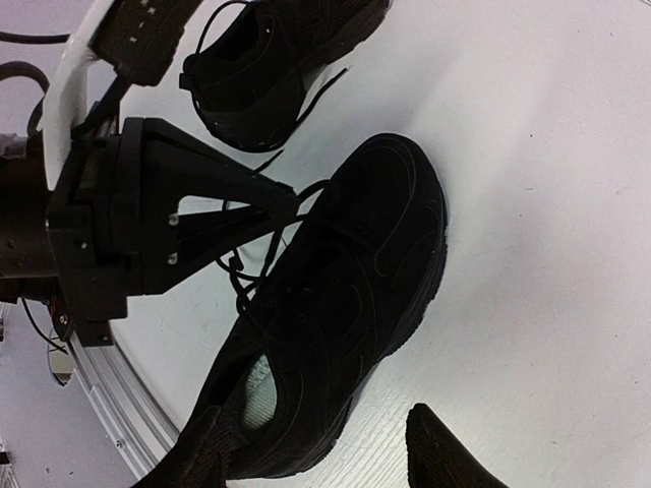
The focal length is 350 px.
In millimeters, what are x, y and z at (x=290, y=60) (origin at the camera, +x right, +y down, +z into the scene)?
(-26, -175, 302)

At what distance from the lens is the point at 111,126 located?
129 mm

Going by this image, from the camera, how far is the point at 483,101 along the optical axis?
0.906 ft

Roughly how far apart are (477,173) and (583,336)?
15.5 centimetres

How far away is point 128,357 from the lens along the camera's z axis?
1.186ft

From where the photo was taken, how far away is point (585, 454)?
17.5 centimetres

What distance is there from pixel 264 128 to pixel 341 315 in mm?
213

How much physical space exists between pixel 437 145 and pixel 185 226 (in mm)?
222

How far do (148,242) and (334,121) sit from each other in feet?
0.827

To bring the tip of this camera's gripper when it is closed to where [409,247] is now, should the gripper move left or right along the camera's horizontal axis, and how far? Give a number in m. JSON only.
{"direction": "right", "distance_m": 0.056}

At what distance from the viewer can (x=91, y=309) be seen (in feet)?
0.333

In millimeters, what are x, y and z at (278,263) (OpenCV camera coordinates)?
(-26, 13, 230)

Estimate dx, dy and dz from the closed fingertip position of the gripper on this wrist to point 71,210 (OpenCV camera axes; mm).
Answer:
(-71, -61, -13)

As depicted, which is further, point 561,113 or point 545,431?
point 561,113

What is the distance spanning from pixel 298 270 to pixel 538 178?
0.674 ft

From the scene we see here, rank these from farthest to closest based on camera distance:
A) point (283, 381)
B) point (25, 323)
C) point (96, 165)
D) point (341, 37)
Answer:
1. point (25, 323)
2. point (341, 37)
3. point (283, 381)
4. point (96, 165)

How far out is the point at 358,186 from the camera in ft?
0.744

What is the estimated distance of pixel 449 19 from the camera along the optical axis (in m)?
0.312

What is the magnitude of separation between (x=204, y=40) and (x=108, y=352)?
47.4 cm

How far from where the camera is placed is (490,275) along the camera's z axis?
9.52 inches

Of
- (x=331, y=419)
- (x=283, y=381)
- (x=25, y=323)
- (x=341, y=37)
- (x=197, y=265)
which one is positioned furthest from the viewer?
(x=25, y=323)

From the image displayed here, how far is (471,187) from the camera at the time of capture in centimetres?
26.4

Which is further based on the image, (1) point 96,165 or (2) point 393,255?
(2) point 393,255

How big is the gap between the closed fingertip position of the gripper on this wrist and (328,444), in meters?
0.176

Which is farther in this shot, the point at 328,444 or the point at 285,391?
the point at 328,444

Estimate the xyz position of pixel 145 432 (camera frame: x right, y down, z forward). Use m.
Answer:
(-0.187, 0.205, 0.313)

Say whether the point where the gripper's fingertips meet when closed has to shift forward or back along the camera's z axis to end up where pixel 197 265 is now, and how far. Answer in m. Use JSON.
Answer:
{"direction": "forward", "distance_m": 0.057}
